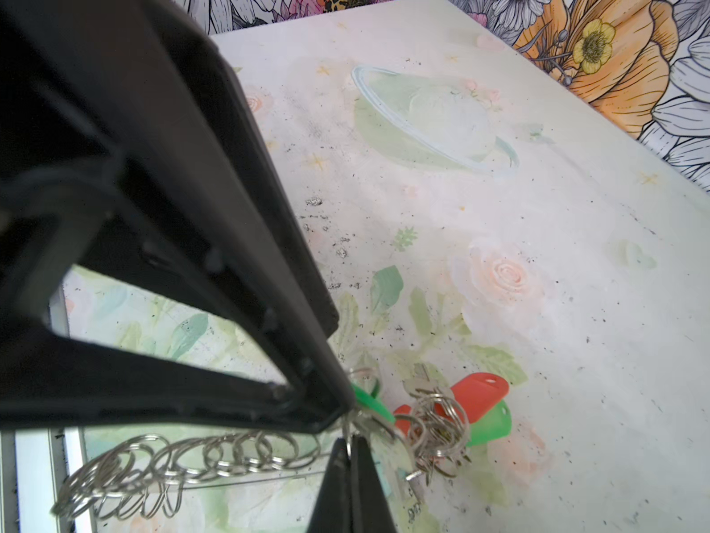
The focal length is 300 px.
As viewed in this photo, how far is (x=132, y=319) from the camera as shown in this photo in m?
0.25

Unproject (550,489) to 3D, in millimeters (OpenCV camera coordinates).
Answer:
(146, 156, 219)

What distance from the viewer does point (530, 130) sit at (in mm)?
437

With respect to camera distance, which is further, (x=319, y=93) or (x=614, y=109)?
(x=614, y=109)

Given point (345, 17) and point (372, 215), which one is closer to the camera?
point (372, 215)

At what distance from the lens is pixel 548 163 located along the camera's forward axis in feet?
1.33

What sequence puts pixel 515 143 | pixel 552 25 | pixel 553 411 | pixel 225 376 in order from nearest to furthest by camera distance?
pixel 225 376 → pixel 553 411 → pixel 515 143 → pixel 552 25

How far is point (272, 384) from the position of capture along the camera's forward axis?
0.07 m

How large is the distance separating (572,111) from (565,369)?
38.8cm

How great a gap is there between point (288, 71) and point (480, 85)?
29.5cm

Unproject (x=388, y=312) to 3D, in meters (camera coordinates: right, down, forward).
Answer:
(0.031, 0.041, 0.278)

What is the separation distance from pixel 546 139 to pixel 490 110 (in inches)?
3.38

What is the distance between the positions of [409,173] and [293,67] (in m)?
0.25

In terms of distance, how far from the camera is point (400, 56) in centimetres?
50.6

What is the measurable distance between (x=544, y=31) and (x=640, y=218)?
36.6 cm

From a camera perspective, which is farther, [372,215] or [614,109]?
[614,109]

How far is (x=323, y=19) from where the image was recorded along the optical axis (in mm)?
546

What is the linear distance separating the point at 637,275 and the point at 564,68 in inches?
15.19

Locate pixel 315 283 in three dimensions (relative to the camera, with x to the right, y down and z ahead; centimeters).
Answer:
(-1.2, 0.5, 9.1)

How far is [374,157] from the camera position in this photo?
1.249 ft

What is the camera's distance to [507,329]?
0.919 ft

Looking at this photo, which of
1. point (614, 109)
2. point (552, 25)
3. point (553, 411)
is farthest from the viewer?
point (552, 25)

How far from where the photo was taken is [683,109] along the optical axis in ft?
1.40
